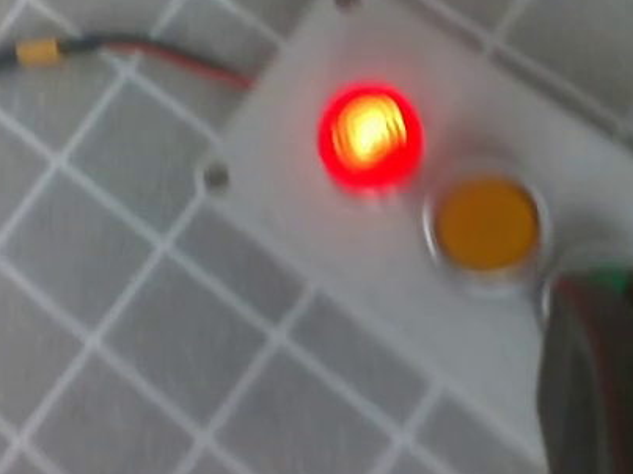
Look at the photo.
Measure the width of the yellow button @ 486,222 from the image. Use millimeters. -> 24 millimeters
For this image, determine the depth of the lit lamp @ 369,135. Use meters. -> 0.233 meters
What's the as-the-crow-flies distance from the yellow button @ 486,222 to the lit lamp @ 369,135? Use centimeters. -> 3.5 centimeters
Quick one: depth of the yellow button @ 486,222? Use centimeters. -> 22.9 centimeters
